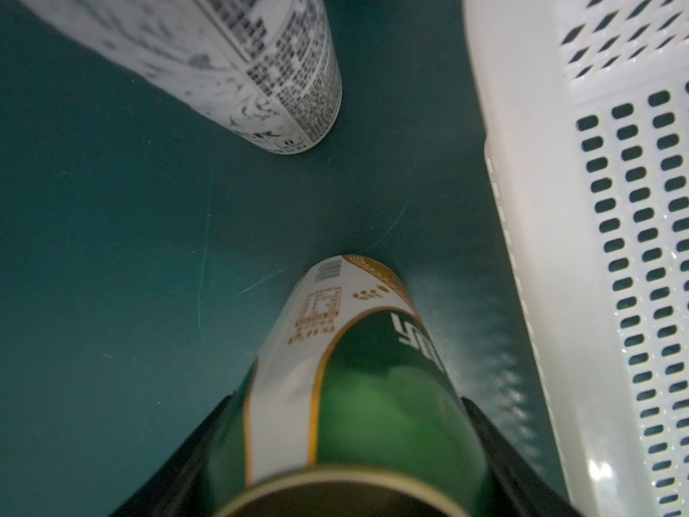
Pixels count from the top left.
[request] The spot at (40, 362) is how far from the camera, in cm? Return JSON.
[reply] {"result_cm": 18.3}
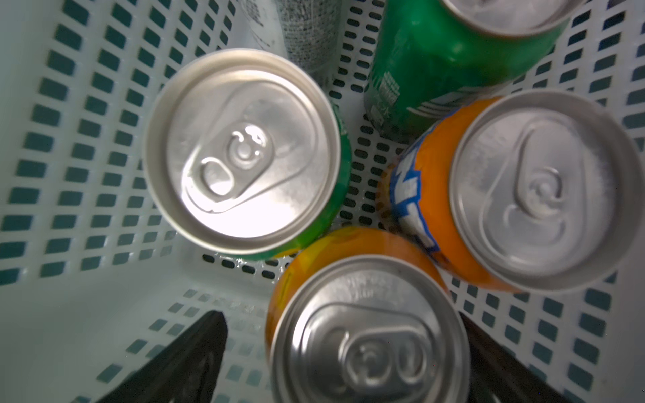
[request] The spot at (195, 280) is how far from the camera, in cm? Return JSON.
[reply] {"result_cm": 17.1}
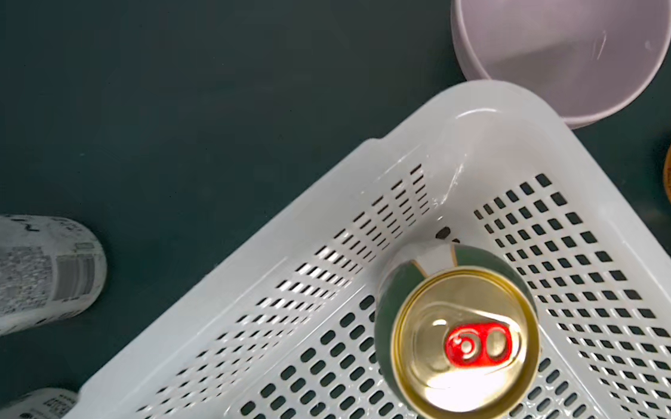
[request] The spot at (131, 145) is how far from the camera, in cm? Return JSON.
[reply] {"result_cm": 27.8}
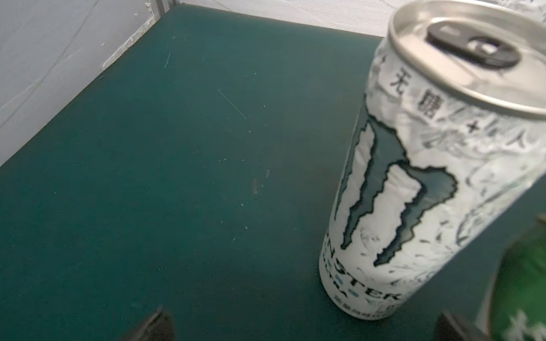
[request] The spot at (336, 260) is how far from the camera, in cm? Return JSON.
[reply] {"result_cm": 13.4}
